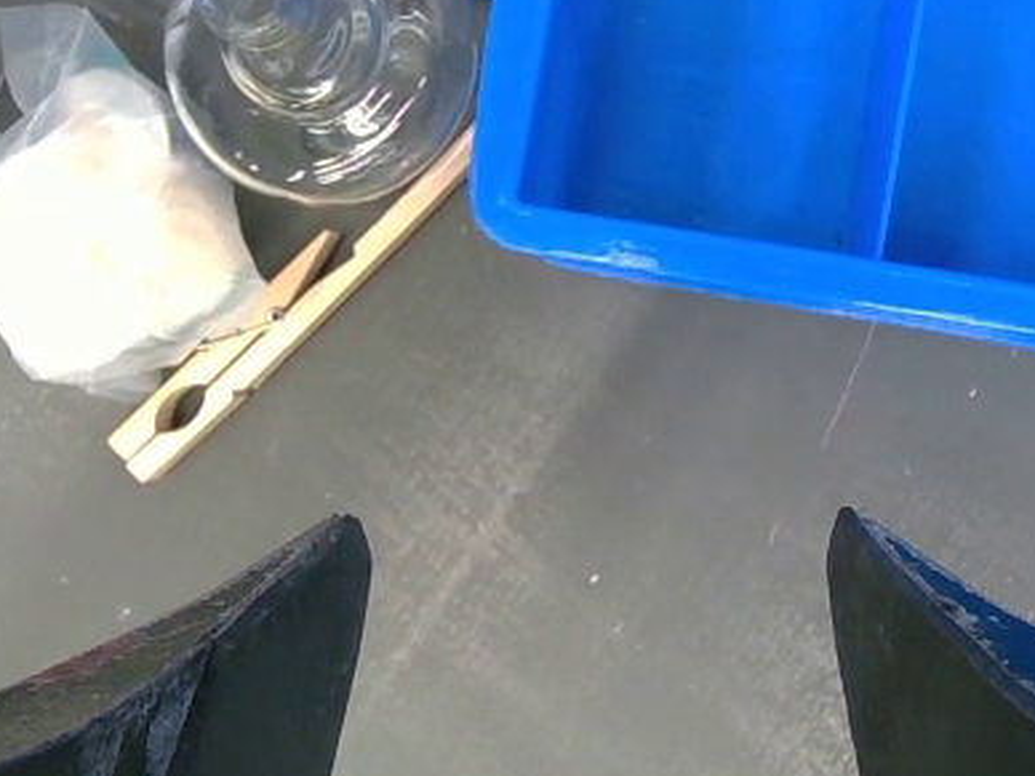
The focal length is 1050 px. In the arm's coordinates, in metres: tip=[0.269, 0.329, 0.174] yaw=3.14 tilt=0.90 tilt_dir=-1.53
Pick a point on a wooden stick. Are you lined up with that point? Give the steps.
Wooden stick: pixel (225, 396)
Spot straight below the gripper: (629, 482)
Gap right in the image ≈ -0.115 m
Gap up in the image ≈ 0.024 m
Image right, in the arm's axes = (cos(yaw), sin(yaw)) = (cos(3.14), sin(3.14)) = (-1.000, 0.002)
Image up, in the arm's axes = (-sin(yaw), cos(yaw)) = (-0.002, -1.000)
Move = gap right * image right + gap up * image up = -0.115 * (-1.000, 0.002) + 0.024 * (-0.002, -1.000) = (0.115, -0.024) m
New position = tip + move = (0.269, 0.329) + (0.115, -0.024) = (0.384, 0.305) m
Distance to move = sqrt(0.115^2 + (-0.024)^2) = 0.117 m
Lined up (within 0.02 m)? 0.117 >= 0.02, so no
